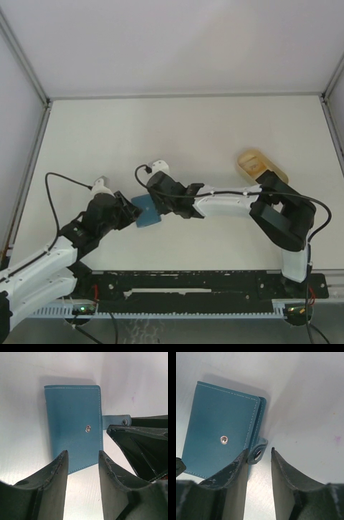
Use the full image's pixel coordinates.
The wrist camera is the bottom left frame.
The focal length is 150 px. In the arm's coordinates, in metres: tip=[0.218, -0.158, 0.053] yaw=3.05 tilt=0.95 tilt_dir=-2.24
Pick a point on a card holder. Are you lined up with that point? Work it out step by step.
Card holder: pixel (74, 425)
Spot straight below the gripper: (64, 448)
Offset right in the image ≈ 0.013 m
Offset up in the image ≈ 0.026 m
Image right, in the arm's axes = (cos(yaw), sin(yaw)) = (cos(3.05), sin(3.05)) = (-0.996, 0.091)
Image up, in the arm's axes = (-sin(yaw), cos(yaw)) = (-0.091, -0.996)
Move = offset right × image right + offset up × image up = 0.013 × (-0.996, 0.091) + 0.026 × (-0.091, -0.996) = (-0.015, -0.025) m
New position = tip + move = (0.218, -0.158) + (-0.015, -0.025) = (0.203, -0.183) m
Distance to move = √((-0.015)² + (-0.025)²) = 0.029 m
Lined up (within 0.02 m)? 0.029 ≥ 0.02, so no
